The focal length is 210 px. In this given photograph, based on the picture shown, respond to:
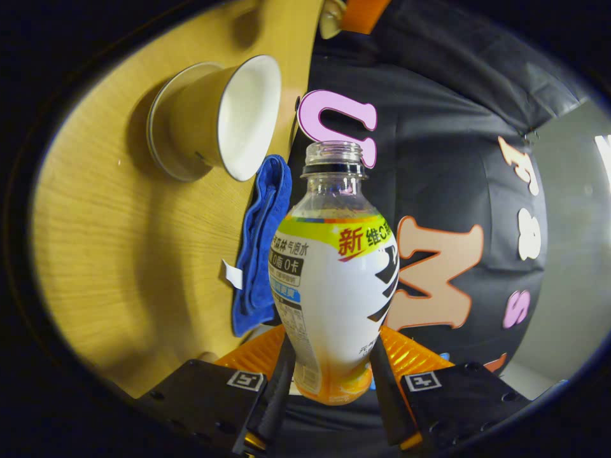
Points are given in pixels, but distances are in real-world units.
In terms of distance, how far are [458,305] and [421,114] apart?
0.647 metres

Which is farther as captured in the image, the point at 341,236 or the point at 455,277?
the point at 455,277

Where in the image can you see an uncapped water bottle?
(337, 273)

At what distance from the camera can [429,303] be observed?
41.2 centimetres

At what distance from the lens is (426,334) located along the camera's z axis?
0.403 metres

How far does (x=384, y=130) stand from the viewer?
49.5 cm

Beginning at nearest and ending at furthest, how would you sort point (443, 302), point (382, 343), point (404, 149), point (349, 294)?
point (349, 294) → point (382, 343) → point (443, 302) → point (404, 149)

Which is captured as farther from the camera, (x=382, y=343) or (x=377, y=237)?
(x=382, y=343)

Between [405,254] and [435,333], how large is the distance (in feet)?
0.912

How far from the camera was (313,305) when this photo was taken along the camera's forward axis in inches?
2.49

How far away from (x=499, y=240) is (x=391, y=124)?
0.540 metres

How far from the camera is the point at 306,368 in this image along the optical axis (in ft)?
0.278

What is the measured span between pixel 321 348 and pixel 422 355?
0.171ft

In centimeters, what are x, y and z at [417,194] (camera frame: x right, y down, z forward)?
(29.5, -10.6, 47.6)

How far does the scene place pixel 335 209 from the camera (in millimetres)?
69

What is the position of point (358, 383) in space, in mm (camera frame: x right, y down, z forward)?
(25, 99, 80)

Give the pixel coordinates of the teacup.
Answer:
[228,118]

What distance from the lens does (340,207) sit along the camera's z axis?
0.230 feet

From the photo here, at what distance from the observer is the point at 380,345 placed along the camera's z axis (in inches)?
3.35
